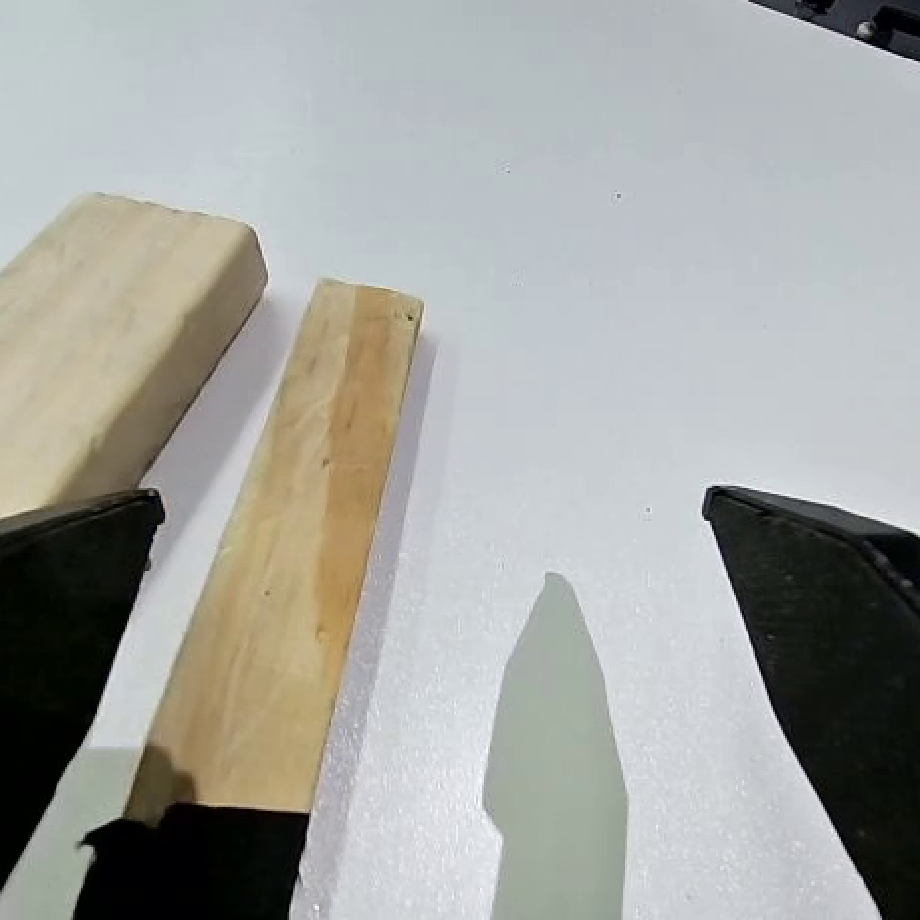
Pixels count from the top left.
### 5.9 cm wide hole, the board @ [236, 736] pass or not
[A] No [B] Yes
[B]

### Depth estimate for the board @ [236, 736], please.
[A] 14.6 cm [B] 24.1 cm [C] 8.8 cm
[C]

